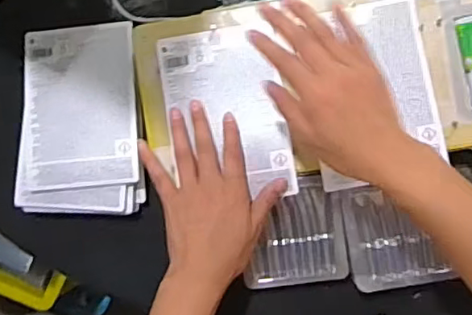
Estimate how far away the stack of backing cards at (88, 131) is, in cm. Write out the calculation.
Endpoints: (79, 26), (79, 213)
Real size ~ 19.1 cm
Size in pixels = 213 - 26 = 187 px
Focal length ~ 580 px
Distance = focal length * real size / size in pixels = 580 * 19.1 / 187 = 59.2 cm
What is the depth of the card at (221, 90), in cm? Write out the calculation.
Endpoints: (223, 28), (253, 196)
Real size ~ 16.5 cm
Size in pixels = sqrt((253 - 223)**2 + (196 - 28)**2) = 171 px
Distance = focal length * real size / size in pixels = 580 * 16.5 / 171 = 56.0 cm
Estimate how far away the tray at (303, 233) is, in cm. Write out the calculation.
Endpoints: (300, 177), (300, 284)
Real size ~ 10.6 cm
Size in pixels = 284 - 177 = 107 px
Distance = focal length * real size / size in pixels = 580 * 10.6 / 107 = 57.5 cm
